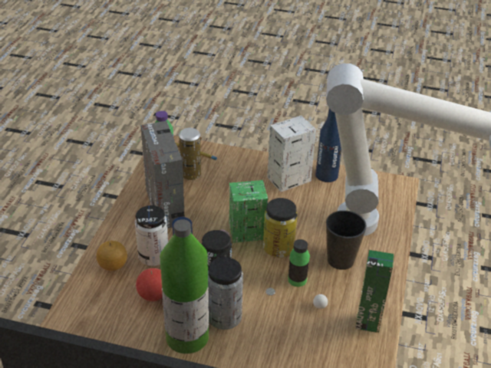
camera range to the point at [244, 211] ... 1.7 m
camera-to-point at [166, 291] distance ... 1.4 m
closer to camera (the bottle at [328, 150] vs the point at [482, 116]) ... the point at [482, 116]
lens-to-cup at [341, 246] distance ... 1.6 m
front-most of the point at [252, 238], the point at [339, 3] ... the point at [252, 238]
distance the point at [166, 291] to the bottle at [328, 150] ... 0.6 m
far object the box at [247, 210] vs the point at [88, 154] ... the point at [88, 154]
